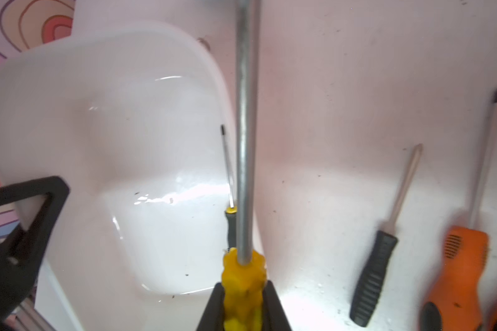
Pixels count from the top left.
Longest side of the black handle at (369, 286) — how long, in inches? approximately 2.9in
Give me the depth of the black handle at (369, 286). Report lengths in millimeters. approximately 167mm
